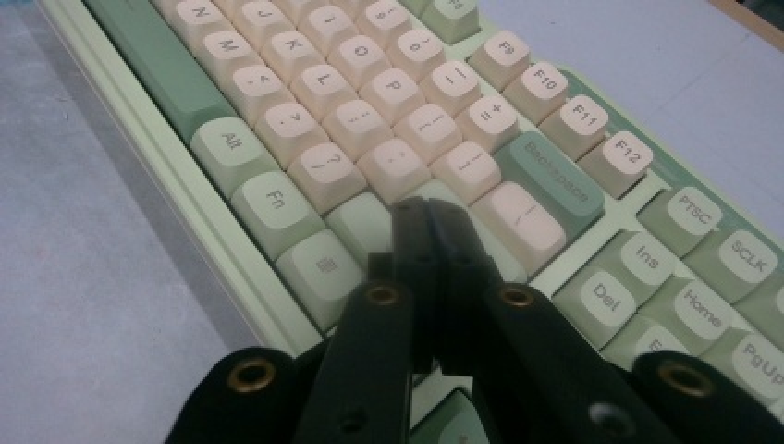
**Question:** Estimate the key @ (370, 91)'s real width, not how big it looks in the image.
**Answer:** About 1.7 cm.

